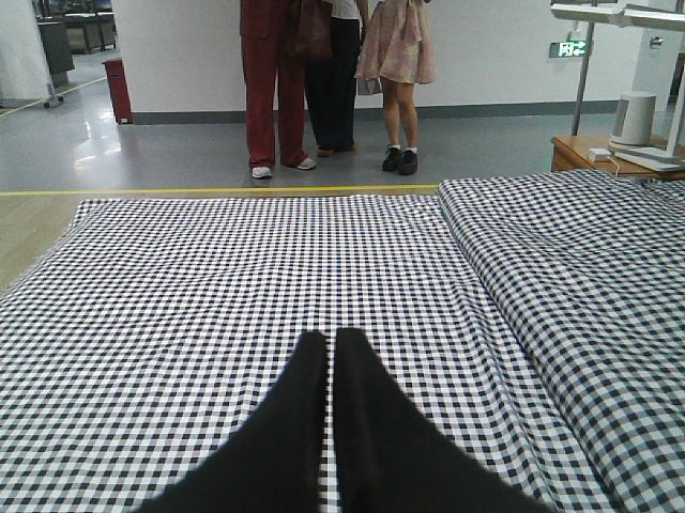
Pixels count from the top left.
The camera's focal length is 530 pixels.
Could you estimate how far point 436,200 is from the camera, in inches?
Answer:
58.0 in
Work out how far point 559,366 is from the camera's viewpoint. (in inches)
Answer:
29.0 in
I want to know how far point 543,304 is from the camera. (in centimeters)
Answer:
85.6 cm
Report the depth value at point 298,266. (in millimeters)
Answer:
1140 mm
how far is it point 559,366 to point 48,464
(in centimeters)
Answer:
67.7 cm
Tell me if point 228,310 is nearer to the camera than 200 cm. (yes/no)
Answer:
yes
